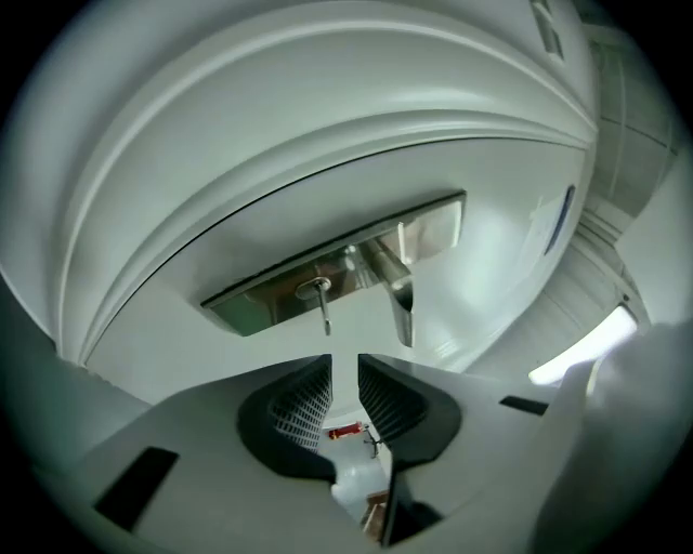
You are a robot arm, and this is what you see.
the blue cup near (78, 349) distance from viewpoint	not found
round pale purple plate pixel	round pale purple plate not visible
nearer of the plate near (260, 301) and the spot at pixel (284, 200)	the spot at pixel (284, 200)
